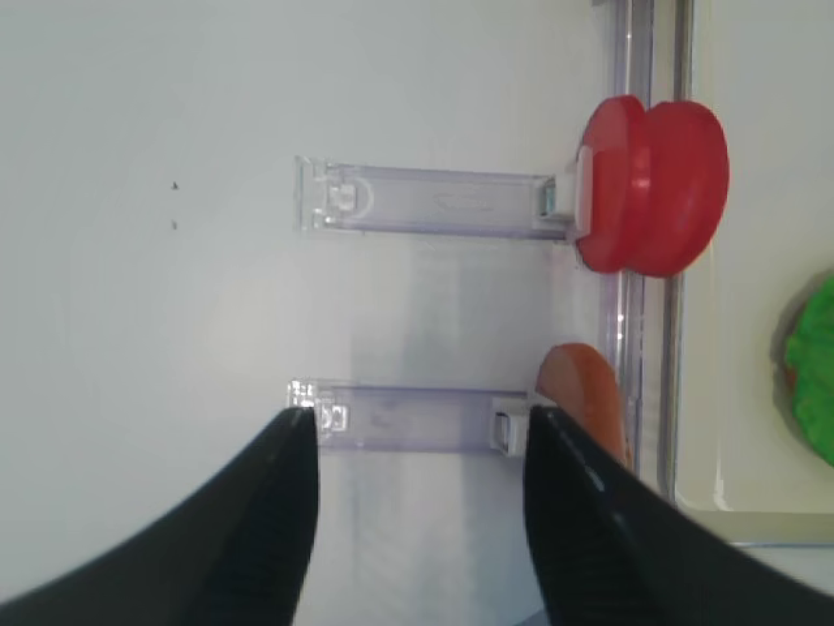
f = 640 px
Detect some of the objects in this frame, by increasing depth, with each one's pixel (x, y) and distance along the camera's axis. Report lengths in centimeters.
brown toy sausage: [575, 376]; 27.2 cm
red plastic toy: [661, 174]; 27.5 cm
clear plastic rail: [352, 416]; 33.7 cm
clear plastic rail: [329, 194]; 33.8 cm
beige plastic tray: [739, 463]; 35.3 cm

